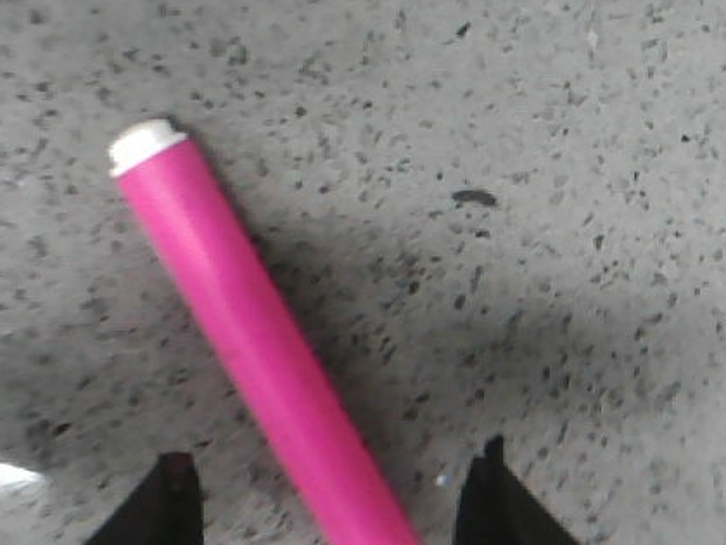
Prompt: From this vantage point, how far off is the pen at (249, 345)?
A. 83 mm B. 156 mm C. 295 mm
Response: B

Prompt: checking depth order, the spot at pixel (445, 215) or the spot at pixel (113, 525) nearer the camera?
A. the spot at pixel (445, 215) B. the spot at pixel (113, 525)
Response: B

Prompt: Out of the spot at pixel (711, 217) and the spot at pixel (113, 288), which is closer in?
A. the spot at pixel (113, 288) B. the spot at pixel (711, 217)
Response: A

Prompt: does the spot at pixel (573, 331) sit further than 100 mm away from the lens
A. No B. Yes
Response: B

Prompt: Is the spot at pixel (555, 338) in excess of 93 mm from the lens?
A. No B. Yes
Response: B

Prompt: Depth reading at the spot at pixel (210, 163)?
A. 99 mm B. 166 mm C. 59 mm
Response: B

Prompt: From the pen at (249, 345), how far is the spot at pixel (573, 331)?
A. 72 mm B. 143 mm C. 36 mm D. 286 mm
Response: A

